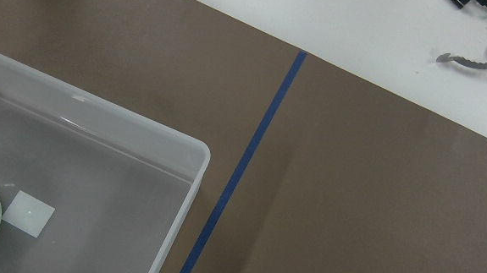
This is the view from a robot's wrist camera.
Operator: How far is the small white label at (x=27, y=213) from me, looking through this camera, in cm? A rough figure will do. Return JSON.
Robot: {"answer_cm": 42}
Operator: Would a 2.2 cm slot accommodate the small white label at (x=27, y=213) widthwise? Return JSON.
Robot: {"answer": false}
